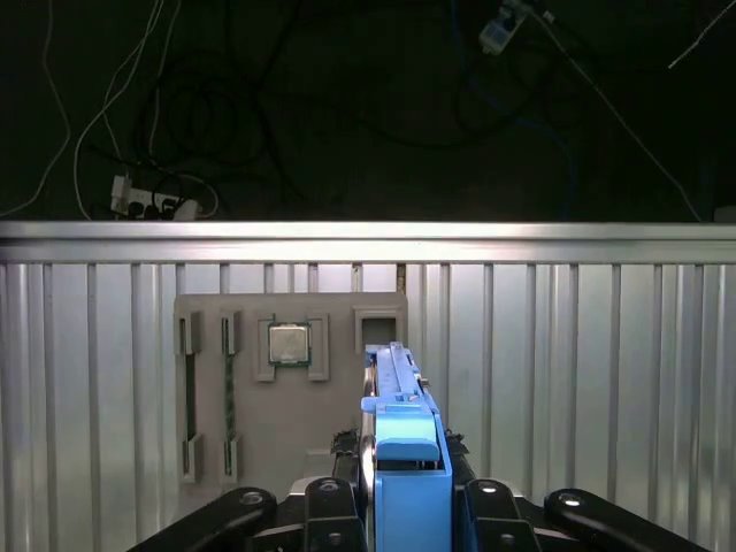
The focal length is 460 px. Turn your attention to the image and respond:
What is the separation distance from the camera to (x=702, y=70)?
1.24m

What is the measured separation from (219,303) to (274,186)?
0.87 m

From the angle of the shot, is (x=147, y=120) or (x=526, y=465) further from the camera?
(x=147, y=120)

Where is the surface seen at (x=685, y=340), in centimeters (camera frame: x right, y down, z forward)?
(29.6, 5.5, 41.9)

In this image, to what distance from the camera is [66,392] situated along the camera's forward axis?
40.5 centimetres

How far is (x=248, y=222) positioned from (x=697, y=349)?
430 mm

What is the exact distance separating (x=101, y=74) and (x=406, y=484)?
1442mm

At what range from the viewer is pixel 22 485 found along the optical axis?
40.8cm

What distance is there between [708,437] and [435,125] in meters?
0.99

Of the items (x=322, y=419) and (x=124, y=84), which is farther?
(x=124, y=84)

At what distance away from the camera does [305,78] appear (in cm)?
120.0

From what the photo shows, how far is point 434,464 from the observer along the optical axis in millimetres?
126

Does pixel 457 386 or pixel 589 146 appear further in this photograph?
pixel 589 146

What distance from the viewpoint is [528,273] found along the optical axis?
16.29 inches

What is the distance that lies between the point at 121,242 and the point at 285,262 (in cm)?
14.8

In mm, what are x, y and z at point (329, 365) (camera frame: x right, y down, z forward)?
(-34, 74, 401)

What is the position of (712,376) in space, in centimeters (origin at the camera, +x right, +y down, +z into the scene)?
(32.3, 8.9, 42.1)

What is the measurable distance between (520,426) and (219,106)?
112.4 cm

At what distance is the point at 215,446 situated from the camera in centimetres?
40.1

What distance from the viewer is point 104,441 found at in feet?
1.34

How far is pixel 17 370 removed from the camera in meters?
0.40
